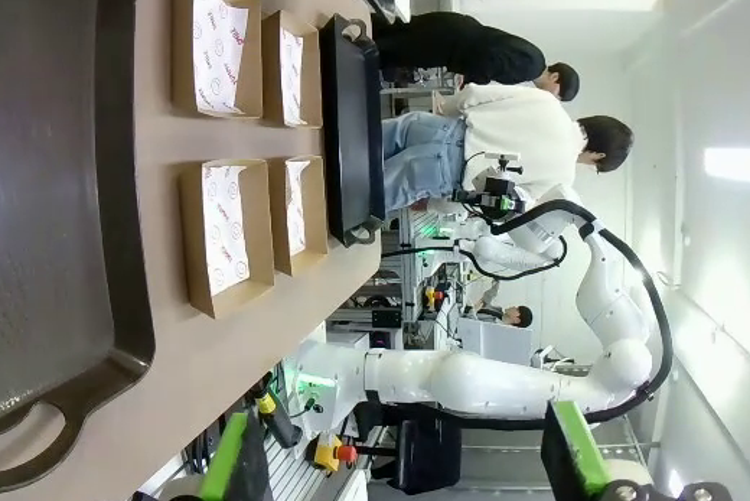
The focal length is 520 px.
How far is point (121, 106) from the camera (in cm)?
33.2
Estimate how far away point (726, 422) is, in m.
2.90
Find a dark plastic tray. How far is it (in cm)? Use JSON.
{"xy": [355, 96], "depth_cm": 96.6}
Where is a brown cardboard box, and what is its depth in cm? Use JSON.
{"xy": [277, 22], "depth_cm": 57.9}
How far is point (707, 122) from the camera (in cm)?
327.4
